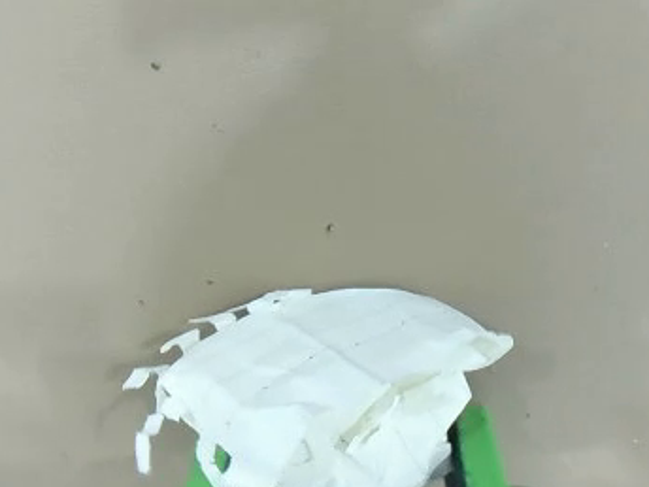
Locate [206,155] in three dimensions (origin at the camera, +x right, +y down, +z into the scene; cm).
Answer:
(-2.2, -1.7, 12.8)

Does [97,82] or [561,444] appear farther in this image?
[561,444]

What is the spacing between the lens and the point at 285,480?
0.369ft

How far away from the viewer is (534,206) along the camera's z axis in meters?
0.130

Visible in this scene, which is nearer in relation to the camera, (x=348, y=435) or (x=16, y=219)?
(x=348, y=435)

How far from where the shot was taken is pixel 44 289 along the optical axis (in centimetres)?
14.0

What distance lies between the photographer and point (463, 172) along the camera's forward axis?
0.419ft

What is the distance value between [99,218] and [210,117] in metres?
0.031

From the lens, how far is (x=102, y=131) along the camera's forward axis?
12.6 cm

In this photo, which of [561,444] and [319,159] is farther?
[561,444]

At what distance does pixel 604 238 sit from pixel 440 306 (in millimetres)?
37

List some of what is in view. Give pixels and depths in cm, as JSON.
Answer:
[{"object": "crumpled paper wad", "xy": [321, 404], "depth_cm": 11.2}]

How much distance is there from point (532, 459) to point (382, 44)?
0.334ft

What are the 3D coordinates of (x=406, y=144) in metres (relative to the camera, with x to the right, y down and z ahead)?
(0.015, -0.018, 0.126)

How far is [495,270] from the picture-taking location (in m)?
0.135

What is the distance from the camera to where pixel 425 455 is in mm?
117

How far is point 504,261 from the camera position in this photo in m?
0.134

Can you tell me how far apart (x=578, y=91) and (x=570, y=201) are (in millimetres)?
22
